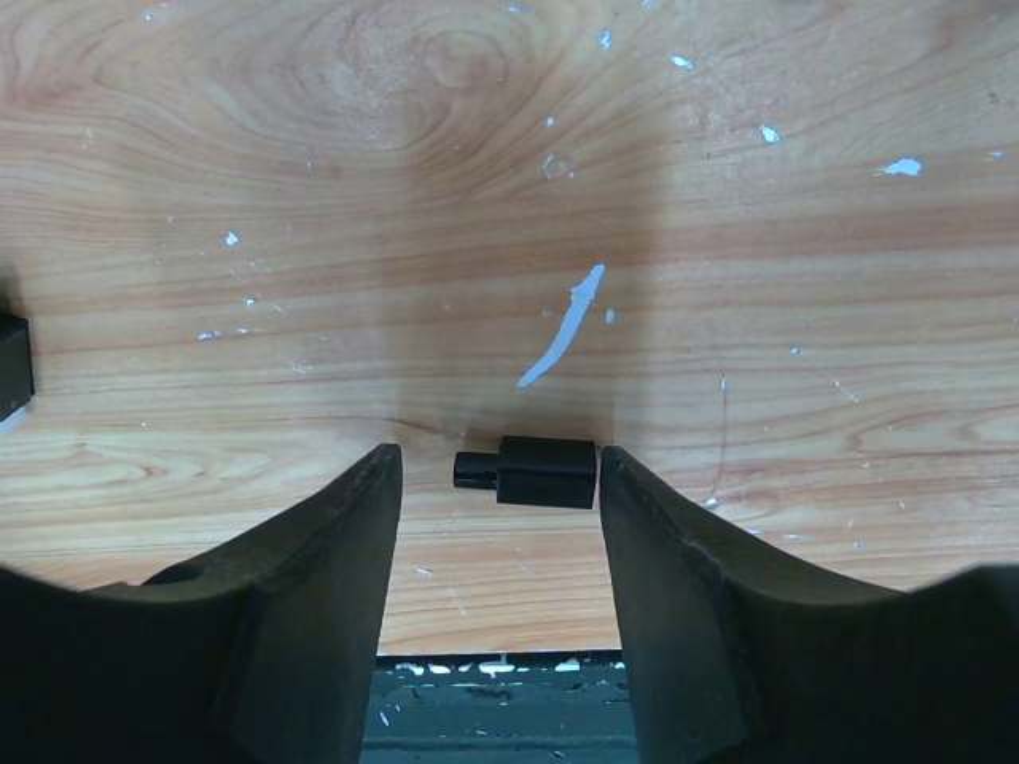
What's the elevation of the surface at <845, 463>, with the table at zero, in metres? 0.000 m.
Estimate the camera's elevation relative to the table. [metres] 0.123 m.
